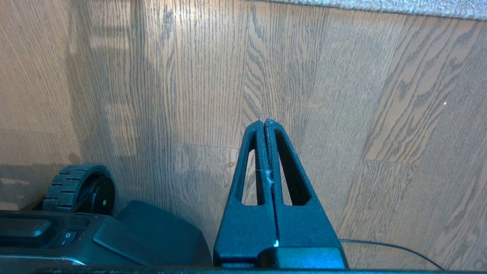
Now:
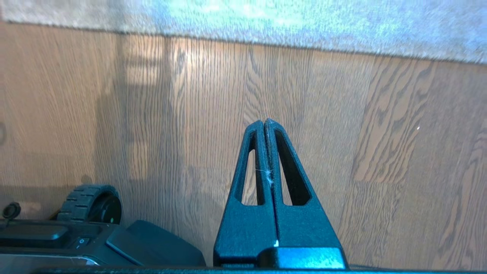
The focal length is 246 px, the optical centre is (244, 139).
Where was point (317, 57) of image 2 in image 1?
[334, 17]
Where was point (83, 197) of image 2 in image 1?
[69, 182]
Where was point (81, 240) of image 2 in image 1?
[67, 234]
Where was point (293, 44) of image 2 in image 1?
[305, 0]
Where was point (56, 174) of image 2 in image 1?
[40, 152]
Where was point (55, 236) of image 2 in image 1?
[37, 232]
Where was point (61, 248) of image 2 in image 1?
[45, 246]
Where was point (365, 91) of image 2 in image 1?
[389, 59]
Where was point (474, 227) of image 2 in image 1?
[486, 206]
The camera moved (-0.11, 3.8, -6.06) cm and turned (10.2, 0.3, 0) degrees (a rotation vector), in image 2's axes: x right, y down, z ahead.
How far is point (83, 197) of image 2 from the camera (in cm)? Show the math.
Match in image 1: (69, 182)
Lens distortion: small
Corrected for the turn = (69, 182) rotated by (-10.2, -0.3, 0) degrees = (58, 229)
Parallax in y = 229 - 197 = 32 px
Pixels from centre = 229 - 139 = 90 px
Depth = (focal length * move down - pixels from centre * move ahead) / parallax = (246 * 3.8 - 90 * (-6.06)) / 32 = (934.8 - (-545.4)) / 32 = 1480.2 / 32 = 46.3 cm
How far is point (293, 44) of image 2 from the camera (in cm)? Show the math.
Match in image 1: (305, 0)
Lens distortion: small
Corrected for the turn = (305, 0) rotated by (-10.2, -0.3, 0) degrees = (299, 53)
Parallax in y = 53 - 44 = 9 px, too small to triangulate
Depth ≈ 47.1 cm
